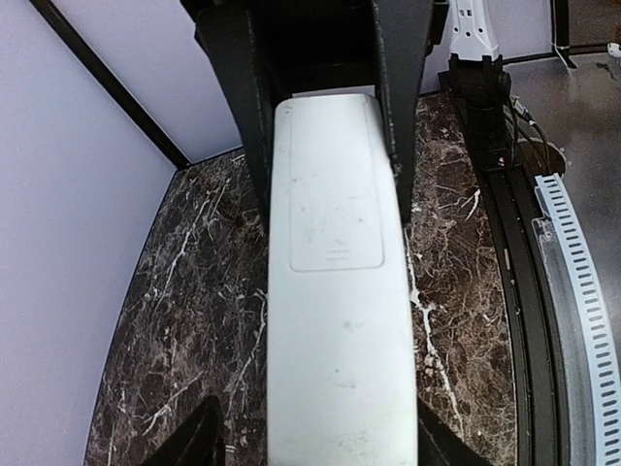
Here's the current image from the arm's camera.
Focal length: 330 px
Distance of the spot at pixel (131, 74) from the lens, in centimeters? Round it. 70 centimeters
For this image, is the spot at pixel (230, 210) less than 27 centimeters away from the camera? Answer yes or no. no
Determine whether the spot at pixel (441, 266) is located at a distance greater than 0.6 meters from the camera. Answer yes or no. no
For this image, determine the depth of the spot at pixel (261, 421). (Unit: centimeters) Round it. 38 centimeters
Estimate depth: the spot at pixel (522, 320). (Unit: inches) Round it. 12 inches
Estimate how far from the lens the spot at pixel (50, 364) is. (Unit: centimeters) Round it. 48 centimeters
